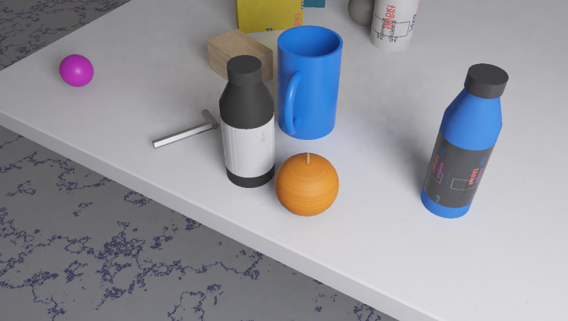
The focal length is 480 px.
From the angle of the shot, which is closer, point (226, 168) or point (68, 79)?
point (226, 168)

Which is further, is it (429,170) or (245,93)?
(429,170)

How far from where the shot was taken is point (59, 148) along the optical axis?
21.65 inches

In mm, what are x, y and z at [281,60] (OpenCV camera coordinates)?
(-2, -101, 485)

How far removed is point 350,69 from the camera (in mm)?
640

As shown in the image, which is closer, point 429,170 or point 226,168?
point 429,170

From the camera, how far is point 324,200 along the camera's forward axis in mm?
426

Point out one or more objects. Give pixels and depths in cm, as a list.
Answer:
- ball [76,70]: 58.1 cm
- hex key [188,131]: 53.3 cm
- bottle [465,143]: 39.3 cm

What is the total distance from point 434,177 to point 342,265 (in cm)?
11.5

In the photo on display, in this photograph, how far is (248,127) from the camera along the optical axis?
42.9 cm

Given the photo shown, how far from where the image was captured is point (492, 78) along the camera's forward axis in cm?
36.8

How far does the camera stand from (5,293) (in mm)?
1398

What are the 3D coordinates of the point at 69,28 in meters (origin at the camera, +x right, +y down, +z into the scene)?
(-1.127, -0.696, 2.544)

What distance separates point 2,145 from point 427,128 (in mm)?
1812

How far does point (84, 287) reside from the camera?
4.632 ft

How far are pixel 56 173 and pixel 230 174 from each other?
1.491 meters

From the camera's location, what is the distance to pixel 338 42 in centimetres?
49.5

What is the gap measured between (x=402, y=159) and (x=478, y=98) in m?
0.148
